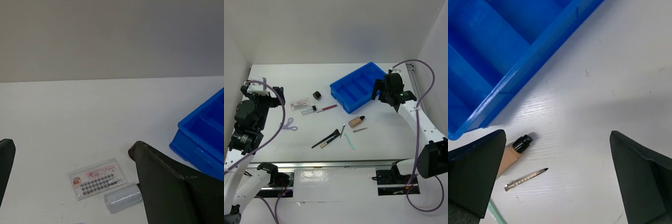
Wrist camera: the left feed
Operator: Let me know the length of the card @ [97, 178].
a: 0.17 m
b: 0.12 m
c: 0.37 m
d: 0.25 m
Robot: b: 0.12 m
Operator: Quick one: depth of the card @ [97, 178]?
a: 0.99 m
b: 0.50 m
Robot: b: 0.50 m
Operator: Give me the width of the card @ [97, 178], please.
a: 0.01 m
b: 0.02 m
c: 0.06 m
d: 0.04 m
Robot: c: 0.06 m
